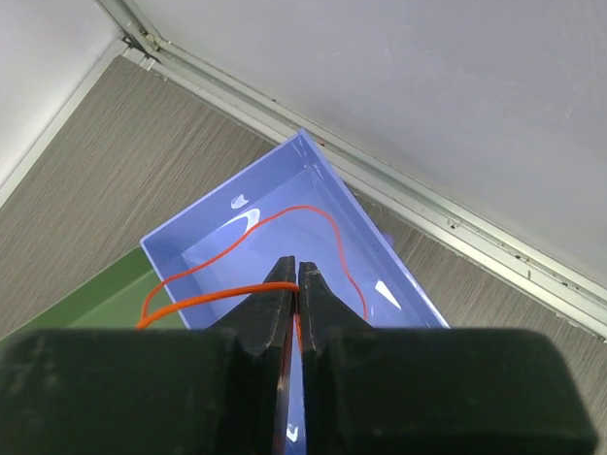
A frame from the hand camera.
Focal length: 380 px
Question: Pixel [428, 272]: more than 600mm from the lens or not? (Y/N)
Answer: N

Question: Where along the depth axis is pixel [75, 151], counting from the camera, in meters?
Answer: I'd estimate 0.433m.

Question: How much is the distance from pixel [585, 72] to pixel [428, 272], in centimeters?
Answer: approx 20.8cm

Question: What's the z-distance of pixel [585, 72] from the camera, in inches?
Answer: The camera is 6.8in from pixel [585, 72].

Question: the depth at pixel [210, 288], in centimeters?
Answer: Close to 36.7cm.

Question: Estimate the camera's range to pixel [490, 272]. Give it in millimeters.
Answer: Around 346mm.

